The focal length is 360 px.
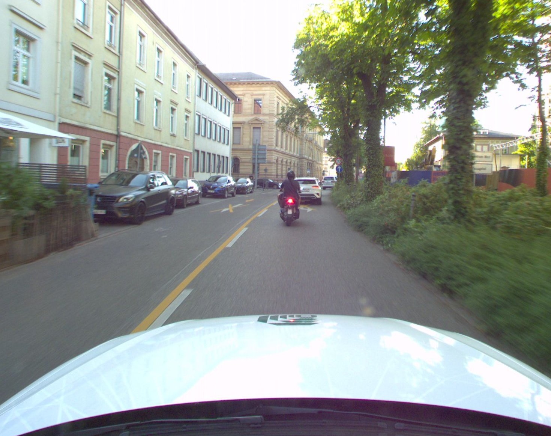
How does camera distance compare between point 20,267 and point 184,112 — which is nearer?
point 20,267

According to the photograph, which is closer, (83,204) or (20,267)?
(20,267)

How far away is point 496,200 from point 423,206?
198 centimetres

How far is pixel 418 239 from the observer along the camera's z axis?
537cm

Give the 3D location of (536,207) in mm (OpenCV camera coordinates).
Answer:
(5374, -235, 7429)

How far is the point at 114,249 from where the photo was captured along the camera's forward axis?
787 centimetres

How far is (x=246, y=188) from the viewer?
1285 inches

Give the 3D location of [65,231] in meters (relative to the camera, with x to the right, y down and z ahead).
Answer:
(-4.53, 0.25, 7.99)

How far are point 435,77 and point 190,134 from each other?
2720 cm

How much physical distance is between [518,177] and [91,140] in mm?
19481

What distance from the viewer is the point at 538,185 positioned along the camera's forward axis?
1250cm

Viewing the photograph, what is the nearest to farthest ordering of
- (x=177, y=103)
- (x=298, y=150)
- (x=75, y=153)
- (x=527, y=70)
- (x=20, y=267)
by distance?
(x=20, y=267)
(x=527, y=70)
(x=75, y=153)
(x=177, y=103)
(x=298, y=150)

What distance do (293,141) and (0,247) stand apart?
219 feet

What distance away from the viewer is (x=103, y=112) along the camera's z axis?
17830 mm

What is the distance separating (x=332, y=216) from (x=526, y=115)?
299 inches

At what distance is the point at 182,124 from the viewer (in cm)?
2916

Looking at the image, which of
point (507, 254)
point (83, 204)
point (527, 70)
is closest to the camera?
point (507, 254)

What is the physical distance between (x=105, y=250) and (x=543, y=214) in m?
8.61

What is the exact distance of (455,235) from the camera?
5.26 meters

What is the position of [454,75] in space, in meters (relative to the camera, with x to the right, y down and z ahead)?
(3.05, -2.41, 5.92)

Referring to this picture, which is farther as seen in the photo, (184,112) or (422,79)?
(184,112)

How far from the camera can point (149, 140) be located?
896 inches

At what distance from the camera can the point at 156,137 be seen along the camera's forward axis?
79.3 feet
